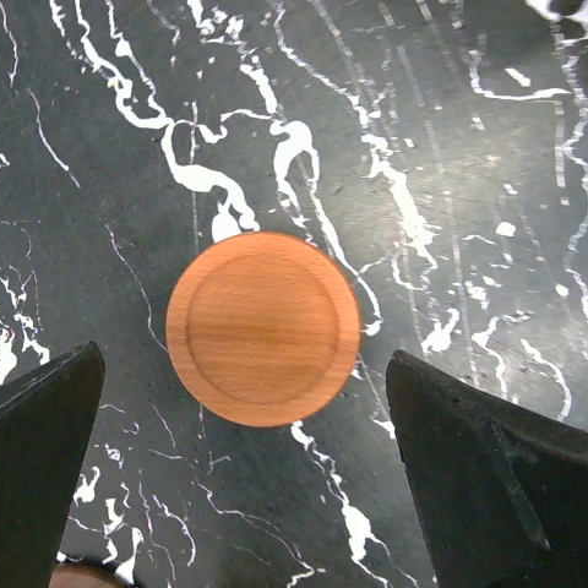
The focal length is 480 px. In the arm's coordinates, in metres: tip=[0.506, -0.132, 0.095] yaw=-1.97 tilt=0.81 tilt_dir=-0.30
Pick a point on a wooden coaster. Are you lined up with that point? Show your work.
Wooden coaster: pixel (262, 319)
Where the gripper would land if lowered vertically: (260, 328)
Gap right in the image ~ 0.000 m
Gap up in the image ~ 0.004 m
Image right, in the arm's axes = (cos(yaw), sin(yaw)) = (cos(-1.97), sin(-1.97)) = (-0.389, -0.921)
Image up, in the arm's axes = (-sin(yaw), cos(yaw)) = (0.921, -0.389)
Move = gap right * image right + gap up * image up = 0.000 * (-0.389, -0.921) + 0.004 * (0.921, -0.389) = (0.004, -0.002) m
Target = tip + move = (0.506, -0.132) + (0.004, -0.002) = (0.510, -0.134) m
Distance to move = sqrt(0.004**2 + (-0.002)**2) = 0.004 m
Lined up (within 0.02 m)? 0.004 < 0.02, so yes
